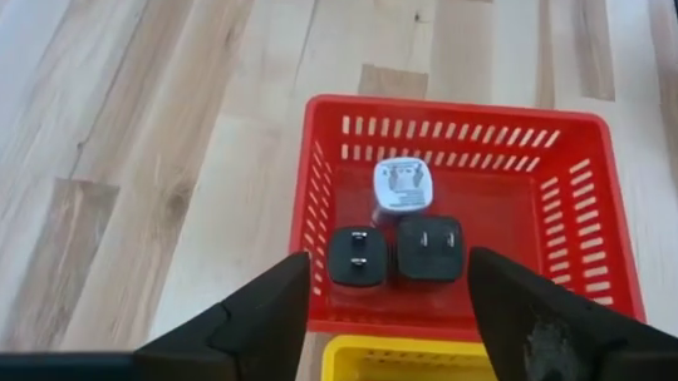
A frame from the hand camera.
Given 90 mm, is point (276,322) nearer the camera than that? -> yes
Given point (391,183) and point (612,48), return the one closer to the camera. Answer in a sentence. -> Of point (391,183) and point (612,48), the camera is closer to point (391,183).
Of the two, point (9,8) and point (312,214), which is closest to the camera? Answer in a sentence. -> Of point (9,8) and point (312,214), the camera is closer to point (312,214).
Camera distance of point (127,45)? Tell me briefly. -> Point (127,45) lies at roughly 290 mm from the camera.
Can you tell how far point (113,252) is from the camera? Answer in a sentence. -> The distance between the camera and point (113,252) comes out to 236 mm.
